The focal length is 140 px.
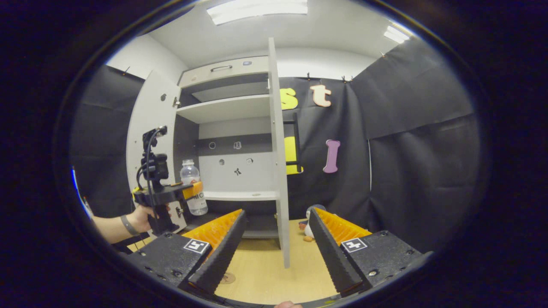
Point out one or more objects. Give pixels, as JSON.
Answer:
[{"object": "coaster", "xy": [227, 278]}, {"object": "tabletop", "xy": [261, 265]}, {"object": "bottle", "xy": [198, 206]}]

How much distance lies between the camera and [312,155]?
1.020m

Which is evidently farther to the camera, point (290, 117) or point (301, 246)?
point (290, 117)

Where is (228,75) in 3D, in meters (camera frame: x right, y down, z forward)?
(-0.215, -0.432, 0.507)

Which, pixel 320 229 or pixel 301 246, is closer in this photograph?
pixel 320 229

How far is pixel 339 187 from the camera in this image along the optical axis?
1.038m

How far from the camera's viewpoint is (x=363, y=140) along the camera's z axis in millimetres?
969

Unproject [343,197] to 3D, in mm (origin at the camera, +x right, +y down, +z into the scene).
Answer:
(598, 397, 1038)

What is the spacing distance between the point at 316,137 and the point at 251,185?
623 mm

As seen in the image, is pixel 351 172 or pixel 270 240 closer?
pixel 270 240

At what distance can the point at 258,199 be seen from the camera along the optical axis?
506 mm

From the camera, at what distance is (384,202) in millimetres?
755

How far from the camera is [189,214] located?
1.894 ft

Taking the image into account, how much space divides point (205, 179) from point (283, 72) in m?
1.277

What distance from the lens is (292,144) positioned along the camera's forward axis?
100.6cm

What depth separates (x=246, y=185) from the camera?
797 mm

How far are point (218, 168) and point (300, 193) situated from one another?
64.6 centimetres

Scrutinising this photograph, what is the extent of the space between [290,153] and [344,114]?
0.619 m
